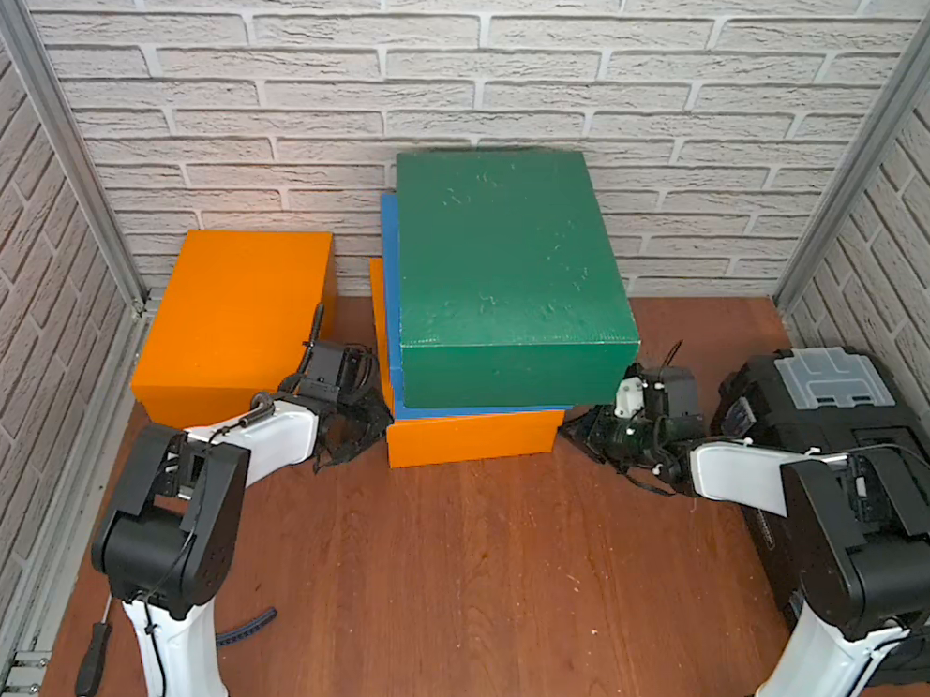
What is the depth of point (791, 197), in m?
1.122
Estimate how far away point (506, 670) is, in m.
0.833
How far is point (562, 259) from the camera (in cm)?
78.2
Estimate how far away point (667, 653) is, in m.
0.848
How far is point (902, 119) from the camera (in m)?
0.959
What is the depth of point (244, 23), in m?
0.900
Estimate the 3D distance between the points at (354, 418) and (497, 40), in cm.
54.1
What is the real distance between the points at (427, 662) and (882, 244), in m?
0.886
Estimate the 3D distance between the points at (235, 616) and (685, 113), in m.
0.948
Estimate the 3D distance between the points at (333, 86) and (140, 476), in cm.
65.8
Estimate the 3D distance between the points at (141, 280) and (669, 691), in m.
1.064
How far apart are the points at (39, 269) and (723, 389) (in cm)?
99.0
